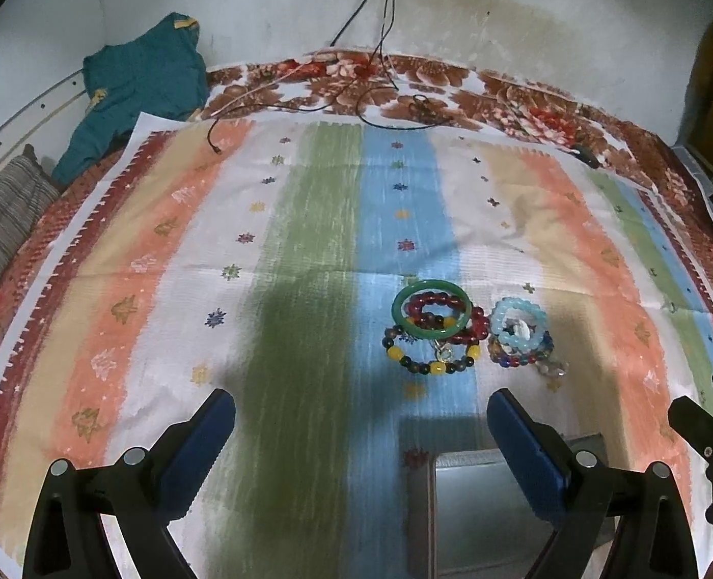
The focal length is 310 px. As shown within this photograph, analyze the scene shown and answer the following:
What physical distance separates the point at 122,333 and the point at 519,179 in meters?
0.62

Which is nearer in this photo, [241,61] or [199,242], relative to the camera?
[199,242]

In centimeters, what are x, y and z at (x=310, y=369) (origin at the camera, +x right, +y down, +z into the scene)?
(-3.9, 6.7, 25.6)

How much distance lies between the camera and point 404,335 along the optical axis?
28.3 centimetres

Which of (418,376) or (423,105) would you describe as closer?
(418,376)

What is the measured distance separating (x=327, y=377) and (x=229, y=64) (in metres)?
0.94

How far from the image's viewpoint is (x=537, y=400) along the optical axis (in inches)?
9.53

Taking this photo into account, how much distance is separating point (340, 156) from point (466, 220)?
222 mm

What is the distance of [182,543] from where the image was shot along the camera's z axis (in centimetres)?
15.1

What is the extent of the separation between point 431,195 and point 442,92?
0.45 metres

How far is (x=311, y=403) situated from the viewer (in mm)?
236

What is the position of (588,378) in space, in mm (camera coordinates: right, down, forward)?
(243, 90, 252)

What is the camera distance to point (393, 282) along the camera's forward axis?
0.32 m

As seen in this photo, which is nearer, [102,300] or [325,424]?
[325,424]

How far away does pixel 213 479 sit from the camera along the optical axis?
7.43 inches

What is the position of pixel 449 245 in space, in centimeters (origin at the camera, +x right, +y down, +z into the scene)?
(10.9, -5.2, 35.2)

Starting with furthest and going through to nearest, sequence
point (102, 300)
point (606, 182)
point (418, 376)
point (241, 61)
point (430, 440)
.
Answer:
point (241, 61) > point (606, 182) > point (102, 300) > point (418, 376) > point (430, 440)

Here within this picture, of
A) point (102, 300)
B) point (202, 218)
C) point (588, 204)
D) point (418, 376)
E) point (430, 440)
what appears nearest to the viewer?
point (430, 440)

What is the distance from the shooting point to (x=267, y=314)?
0.29 m

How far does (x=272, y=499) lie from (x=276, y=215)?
0.31 m

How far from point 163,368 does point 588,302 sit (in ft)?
1.56

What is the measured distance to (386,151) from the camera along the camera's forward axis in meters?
0.48

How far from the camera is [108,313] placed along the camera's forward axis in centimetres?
27.7
